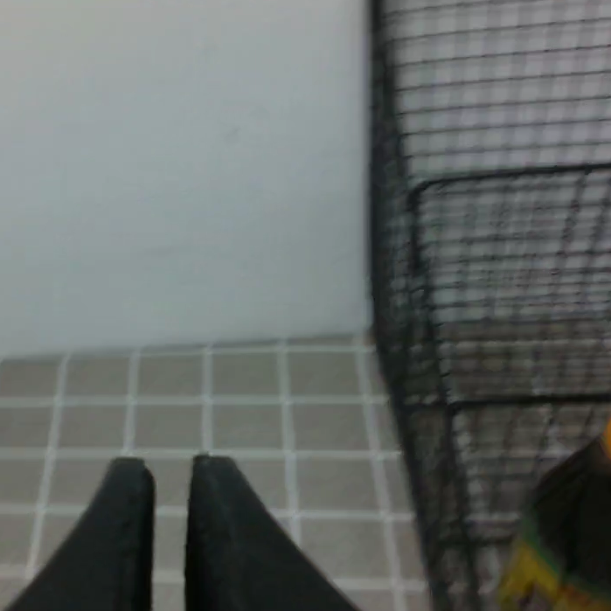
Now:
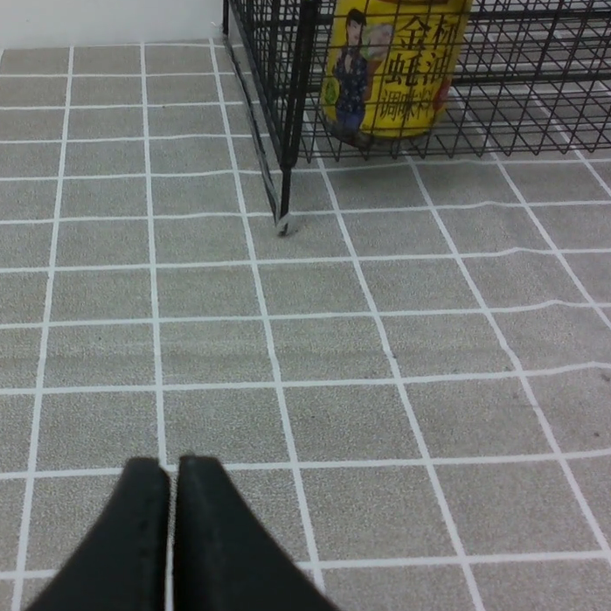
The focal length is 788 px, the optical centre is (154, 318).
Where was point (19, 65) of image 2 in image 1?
[156, 378]
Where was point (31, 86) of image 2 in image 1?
[167, 417]
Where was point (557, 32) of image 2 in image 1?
out of view
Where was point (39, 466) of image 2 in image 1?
out of view
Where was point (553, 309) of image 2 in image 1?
out of view
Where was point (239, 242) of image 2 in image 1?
out of view
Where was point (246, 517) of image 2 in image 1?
on the gripper
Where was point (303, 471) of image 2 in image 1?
out of view
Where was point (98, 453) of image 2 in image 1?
out of view
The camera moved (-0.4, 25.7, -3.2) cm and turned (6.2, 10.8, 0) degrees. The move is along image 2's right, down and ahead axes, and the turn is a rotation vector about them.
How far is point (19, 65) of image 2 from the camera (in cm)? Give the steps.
Same point in image 1: (156, 378)
Lens distortion: small
With the camera's turn undone = (156, 378) rotated by (-6.2, -10.8, 0) degrees = (5, 467)
Shift in y = 467 − 65 = 402 px
Pixels from centre = 467 − 318 = 149 px
Depth = (focal length × move down − pixels from centre × move ahead) ÷ shift = (788 × 25.7 − 149 × (-3.2)) ÷ 402 = (20251.6 − (-476.8)) ÷ 402 = 20728.4 ÷ 402 = 51.6 cm
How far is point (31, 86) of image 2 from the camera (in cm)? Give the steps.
Same point in image 1: (167, 417)
Lens distortion: small
With the camera's turn undone = (167, 417) rotated by (-6.2, -10.8, 0) degrees = (16, 508)
Shift in y = 508 − 86 = 422 px
Pixels from centre = 508 − 318 = 190 px
Depth = (focal length × move down − pixels from centre × move ahead) ÷ shift = (788 × 25.7 − 190 × (-3.2)) ÷ 422 = (20251.6 − (-608)) ÷ 422 = 20859.6 ÷ 422 = 49.4 cm
